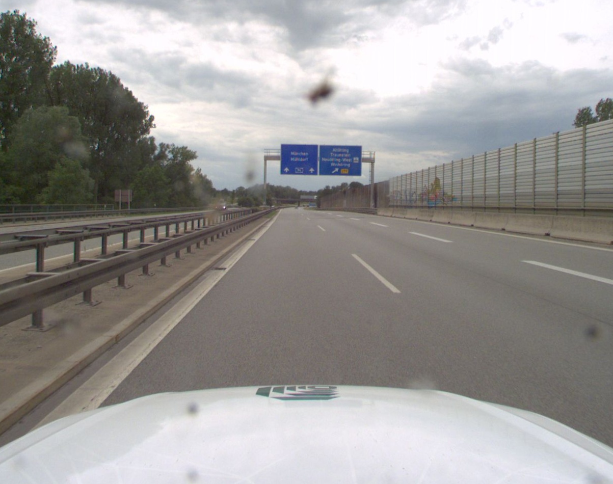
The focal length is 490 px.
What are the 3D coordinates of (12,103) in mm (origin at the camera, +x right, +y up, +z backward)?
(-46358, 21537, -74587)

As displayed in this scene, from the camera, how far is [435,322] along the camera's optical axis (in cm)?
636

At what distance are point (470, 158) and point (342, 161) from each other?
3709 centimetres

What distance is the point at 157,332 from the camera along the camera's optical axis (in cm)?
599

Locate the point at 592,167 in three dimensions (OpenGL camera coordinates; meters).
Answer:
(10.97, 2.88, -19.24)

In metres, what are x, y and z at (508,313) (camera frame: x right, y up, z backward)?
(2.73, -0.93, -6.93)

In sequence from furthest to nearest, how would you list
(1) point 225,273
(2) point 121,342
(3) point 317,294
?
(1) point 225,273 → (3) point 317,294 → (2) point 121,342

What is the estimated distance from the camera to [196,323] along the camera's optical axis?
6.41 meters

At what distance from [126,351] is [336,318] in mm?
2696

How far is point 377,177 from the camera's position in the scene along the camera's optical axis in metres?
68.3

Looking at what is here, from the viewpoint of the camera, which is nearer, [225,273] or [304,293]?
[304,293]

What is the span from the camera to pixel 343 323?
633cm

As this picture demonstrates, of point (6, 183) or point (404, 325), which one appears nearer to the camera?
point (404, 325)

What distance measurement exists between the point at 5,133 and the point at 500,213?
259 ft

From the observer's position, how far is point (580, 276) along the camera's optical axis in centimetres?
1009

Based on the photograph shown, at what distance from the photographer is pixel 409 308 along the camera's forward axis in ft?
23.7

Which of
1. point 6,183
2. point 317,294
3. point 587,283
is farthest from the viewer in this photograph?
point 6,183

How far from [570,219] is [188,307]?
52.4ft

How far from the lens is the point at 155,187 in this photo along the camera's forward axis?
7804 cm

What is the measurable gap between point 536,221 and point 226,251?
44.2 feet

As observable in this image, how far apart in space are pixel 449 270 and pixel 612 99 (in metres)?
82.2

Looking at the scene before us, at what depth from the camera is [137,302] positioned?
7180mm

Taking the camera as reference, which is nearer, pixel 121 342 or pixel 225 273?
pixel 121 342
